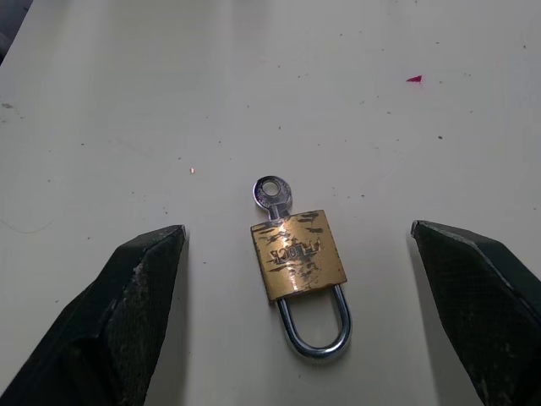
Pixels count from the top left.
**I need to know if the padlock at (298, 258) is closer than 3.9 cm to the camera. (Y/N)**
N.

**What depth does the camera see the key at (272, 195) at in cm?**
It's about 11.3 cm away.

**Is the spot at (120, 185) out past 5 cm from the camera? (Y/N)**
Y.

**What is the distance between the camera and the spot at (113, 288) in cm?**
Approximately 6.4 cm.

